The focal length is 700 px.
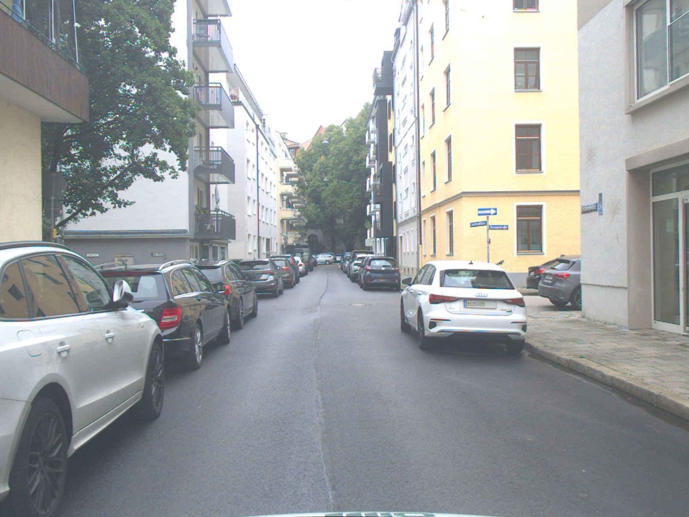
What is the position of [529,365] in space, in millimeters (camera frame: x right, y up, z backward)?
(2688, -1492, -10137)

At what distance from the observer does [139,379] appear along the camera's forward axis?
595 centimetres

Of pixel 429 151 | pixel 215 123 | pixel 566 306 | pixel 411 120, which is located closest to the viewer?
pixel 566 306

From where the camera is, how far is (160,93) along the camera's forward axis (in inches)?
677

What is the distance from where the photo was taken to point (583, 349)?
10994mm

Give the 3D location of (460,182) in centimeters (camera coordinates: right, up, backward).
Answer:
(505, 316, -3024)

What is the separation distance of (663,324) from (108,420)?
420 inches

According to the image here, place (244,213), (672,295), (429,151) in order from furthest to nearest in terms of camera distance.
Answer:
(244,213) → (429,151) → (672,295)

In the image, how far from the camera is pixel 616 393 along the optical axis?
26.6 ft

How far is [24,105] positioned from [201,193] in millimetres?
22486

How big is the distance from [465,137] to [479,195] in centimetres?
243

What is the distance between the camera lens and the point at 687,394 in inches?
283

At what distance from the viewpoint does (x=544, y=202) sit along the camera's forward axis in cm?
2972

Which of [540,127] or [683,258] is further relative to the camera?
[540,127]

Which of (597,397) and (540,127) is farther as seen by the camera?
(540,127)

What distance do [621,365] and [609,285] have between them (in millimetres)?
5499

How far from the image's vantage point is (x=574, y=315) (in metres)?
15.7

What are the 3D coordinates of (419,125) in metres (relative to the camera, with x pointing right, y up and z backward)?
(4.55, 7.76, -42.39)

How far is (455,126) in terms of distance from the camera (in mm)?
31051

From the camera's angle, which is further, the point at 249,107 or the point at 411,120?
the point at 249,107

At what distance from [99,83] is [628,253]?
1231 cm

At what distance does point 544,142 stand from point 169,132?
17.8 meters

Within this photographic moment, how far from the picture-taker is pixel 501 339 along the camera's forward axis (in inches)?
454
